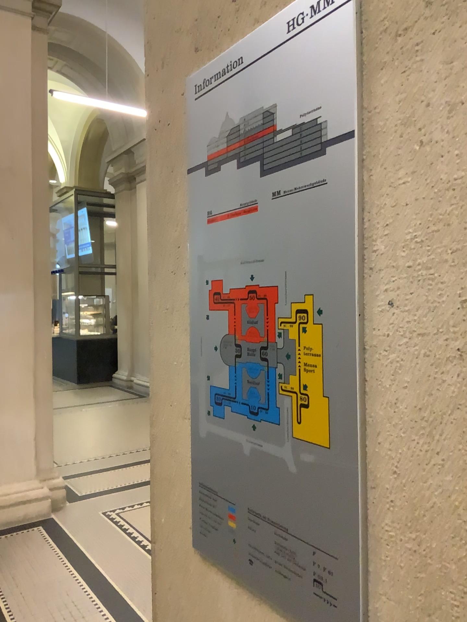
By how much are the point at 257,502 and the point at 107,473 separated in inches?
172

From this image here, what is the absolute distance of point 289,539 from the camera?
2.52 feet

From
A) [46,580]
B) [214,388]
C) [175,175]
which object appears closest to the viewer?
[214,388]

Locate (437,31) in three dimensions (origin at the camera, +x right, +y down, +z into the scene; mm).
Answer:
(225, -299, 569)

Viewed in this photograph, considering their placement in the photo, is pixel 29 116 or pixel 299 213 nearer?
pixel 299 213

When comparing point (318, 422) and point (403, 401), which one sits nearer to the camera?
point (403, 401)

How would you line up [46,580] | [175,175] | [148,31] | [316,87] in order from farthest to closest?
[46,580], [148,31], [175,175], [316,87]

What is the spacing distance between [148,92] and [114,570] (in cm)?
297

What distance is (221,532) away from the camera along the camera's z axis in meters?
0.92

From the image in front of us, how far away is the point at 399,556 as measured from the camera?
2.04ft

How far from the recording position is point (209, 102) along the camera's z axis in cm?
93

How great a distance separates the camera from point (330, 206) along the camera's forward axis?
27.2 inches

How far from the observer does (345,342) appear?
0.68m

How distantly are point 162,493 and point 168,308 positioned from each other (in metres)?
0.41

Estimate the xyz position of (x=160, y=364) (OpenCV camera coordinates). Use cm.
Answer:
(-16, 13, 112)

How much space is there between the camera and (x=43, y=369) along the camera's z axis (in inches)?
163

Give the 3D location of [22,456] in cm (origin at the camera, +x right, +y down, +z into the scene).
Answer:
(-165, 120, 407)

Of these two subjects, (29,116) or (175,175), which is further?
(29,116)

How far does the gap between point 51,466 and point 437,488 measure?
4206 millimetres

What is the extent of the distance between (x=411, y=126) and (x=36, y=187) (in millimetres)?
3984

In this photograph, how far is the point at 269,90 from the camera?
2.60ft

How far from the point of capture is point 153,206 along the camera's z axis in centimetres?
114

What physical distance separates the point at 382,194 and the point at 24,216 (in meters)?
3.89
